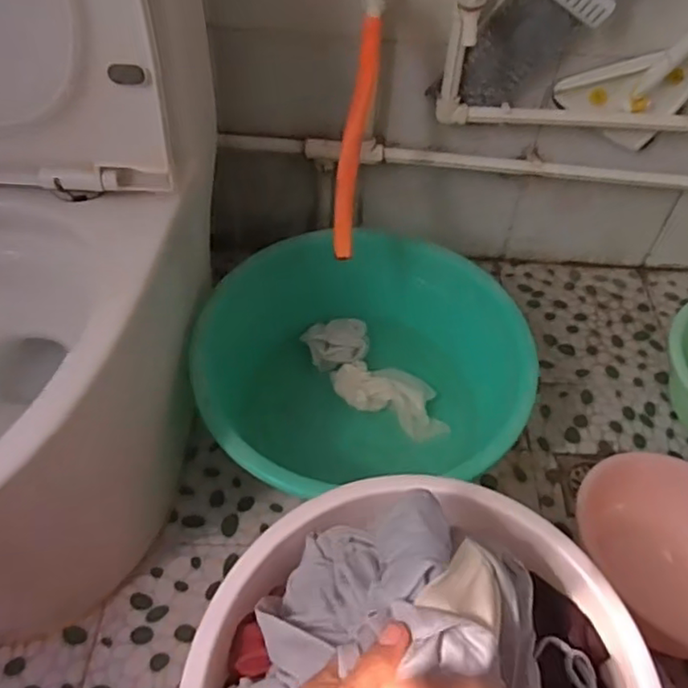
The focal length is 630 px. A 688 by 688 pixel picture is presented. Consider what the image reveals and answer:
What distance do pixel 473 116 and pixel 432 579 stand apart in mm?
722

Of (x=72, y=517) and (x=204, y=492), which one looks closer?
(x=72, y=517)

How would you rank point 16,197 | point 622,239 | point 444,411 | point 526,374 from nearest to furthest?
point 16,197
point 526,374
point 444,411
point 622,239

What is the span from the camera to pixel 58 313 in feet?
2.53

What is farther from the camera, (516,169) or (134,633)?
(516,169)

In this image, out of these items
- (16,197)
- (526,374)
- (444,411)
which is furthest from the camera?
(444,411)

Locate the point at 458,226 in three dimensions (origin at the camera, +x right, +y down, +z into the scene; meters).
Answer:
(0.206, -0.211, 1.112)

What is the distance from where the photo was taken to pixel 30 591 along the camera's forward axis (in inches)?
30.35

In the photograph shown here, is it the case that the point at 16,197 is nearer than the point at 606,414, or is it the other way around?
the point at 16,197

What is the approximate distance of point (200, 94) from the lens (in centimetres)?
78.8

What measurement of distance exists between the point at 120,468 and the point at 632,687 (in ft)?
1.99

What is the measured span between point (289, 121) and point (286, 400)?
0.42 metres

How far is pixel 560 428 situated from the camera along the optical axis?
967mm

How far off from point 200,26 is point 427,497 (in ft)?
2.03

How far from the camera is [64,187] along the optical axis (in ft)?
2.31

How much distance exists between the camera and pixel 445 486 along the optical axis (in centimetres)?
53.2

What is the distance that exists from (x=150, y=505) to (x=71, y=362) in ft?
1.08

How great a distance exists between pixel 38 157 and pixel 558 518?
2.601 feet

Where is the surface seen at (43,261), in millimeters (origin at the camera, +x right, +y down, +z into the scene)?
(-345, -96, 742)

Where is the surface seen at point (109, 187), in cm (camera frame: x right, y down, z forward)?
(-25.8, -17.3, 70.3)

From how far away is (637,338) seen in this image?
42.22 inches

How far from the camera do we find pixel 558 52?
854 mm

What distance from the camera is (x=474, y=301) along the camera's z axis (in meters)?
0.90
